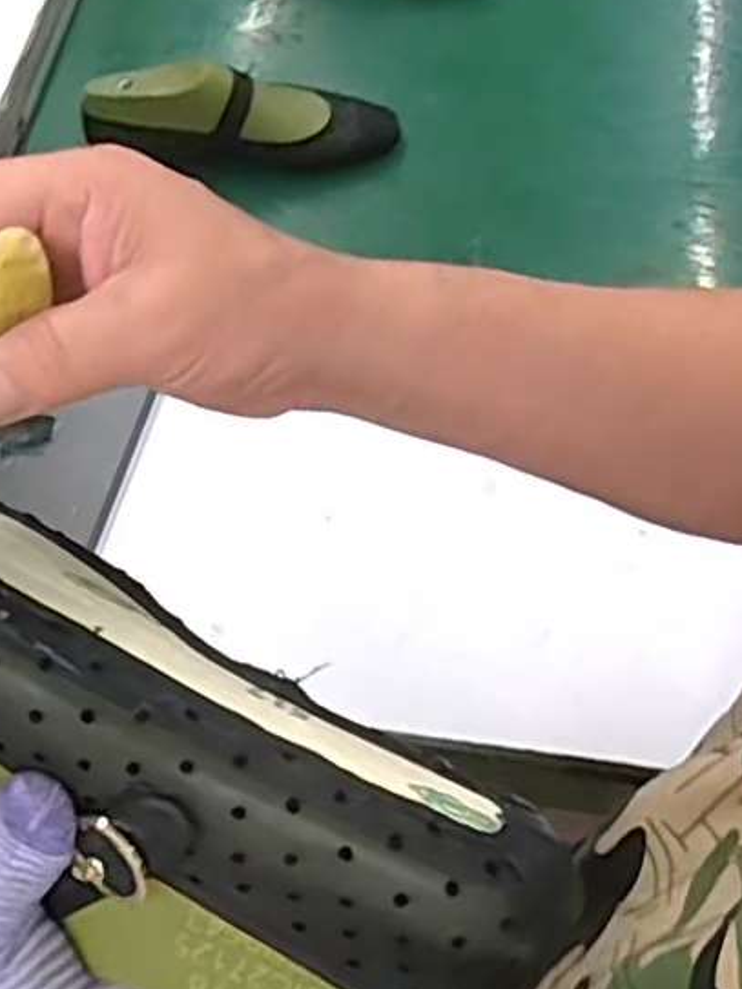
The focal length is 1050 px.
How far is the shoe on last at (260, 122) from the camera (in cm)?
91.4
